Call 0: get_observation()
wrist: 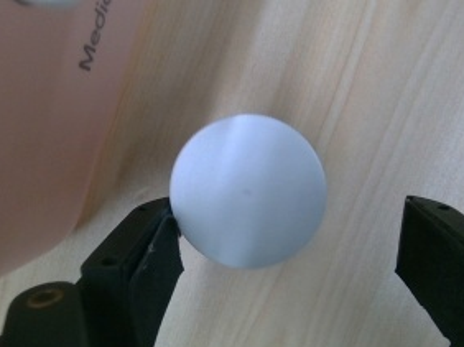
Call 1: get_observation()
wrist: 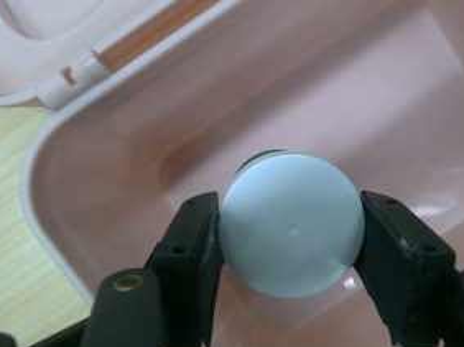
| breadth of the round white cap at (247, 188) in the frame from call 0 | 4.0 cm |
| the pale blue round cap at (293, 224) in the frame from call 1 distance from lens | 9.4 cm |
